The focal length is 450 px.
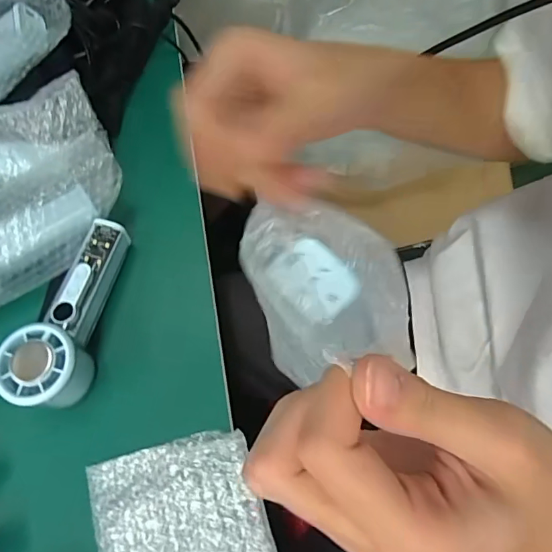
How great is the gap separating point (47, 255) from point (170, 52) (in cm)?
25.7

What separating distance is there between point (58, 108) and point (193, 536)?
356mm

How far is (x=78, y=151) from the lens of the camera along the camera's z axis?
360 millimetres

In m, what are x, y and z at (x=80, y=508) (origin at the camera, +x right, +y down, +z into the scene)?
(-0.166, 0.192, 0.385)

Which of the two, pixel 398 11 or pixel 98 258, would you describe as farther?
pixel 398 11

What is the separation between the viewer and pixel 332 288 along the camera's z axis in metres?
0.202

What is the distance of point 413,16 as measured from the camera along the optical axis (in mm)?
584

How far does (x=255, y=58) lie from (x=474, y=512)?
19.8 centimetres

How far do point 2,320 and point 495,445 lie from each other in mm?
405

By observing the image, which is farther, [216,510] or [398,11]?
[398,11]

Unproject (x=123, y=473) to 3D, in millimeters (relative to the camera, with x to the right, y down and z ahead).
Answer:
(-119, 149, 351)

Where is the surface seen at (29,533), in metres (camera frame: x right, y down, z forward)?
(-0.199, 0.203, 0.365)

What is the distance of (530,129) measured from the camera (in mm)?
326

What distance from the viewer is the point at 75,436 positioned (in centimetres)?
39.9

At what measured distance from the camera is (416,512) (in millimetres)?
144

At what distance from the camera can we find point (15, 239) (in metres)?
0.343

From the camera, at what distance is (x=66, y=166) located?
354 mm

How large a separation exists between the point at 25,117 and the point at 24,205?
0.081 metres

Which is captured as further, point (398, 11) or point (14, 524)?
point (398, 11)

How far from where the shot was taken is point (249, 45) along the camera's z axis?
206 millimetres

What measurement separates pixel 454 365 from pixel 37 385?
13.33 inches
